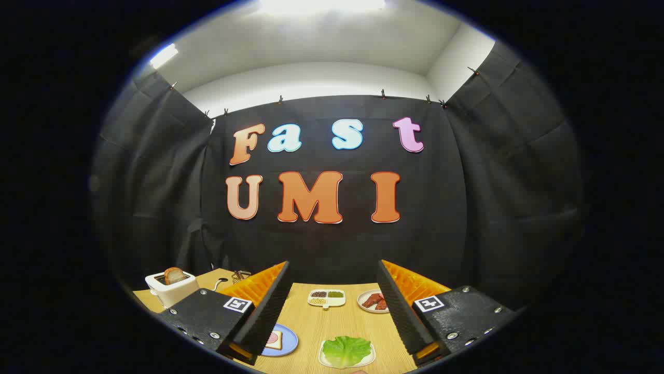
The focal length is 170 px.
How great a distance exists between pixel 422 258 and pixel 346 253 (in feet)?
1.44

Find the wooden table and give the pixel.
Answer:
(337, 322)

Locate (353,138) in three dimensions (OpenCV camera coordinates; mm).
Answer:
(101, -382, 983)

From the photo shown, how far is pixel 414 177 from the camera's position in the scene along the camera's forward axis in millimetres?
902

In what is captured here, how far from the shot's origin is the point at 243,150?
41.82 inches

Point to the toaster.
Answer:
[171, 288]

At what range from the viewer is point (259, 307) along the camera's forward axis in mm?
66

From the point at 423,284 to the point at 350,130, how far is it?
3.446 feet

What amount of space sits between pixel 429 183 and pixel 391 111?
2.012 ft

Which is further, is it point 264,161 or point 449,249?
point 264,161

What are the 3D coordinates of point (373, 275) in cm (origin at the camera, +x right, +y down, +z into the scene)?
(20.3, 52.3, 83.7)

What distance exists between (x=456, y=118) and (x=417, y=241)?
100.1cm

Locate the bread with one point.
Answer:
(273, 340)

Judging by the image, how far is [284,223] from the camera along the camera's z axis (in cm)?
94.1

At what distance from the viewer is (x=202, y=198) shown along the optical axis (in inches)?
40.71

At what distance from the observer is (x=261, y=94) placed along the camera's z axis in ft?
4.17

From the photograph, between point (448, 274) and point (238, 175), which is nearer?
point (448, 274)

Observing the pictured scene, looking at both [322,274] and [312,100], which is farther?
[312,100]

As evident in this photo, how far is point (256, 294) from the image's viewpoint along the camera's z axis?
8.1cm

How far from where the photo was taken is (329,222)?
2.979ft
